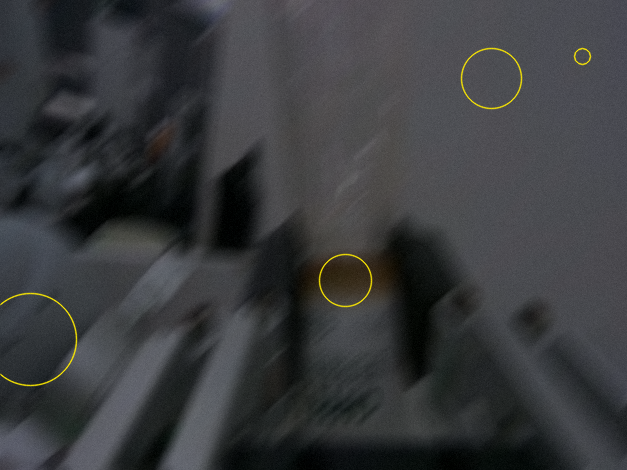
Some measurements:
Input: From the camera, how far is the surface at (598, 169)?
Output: 15.0 in
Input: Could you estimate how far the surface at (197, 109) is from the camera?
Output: 87.3 in
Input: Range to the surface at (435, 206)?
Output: 22.3 in
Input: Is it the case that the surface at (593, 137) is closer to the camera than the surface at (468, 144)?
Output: yes
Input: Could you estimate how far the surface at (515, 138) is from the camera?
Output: 18.2 in
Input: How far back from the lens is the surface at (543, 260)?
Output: 16.6 in
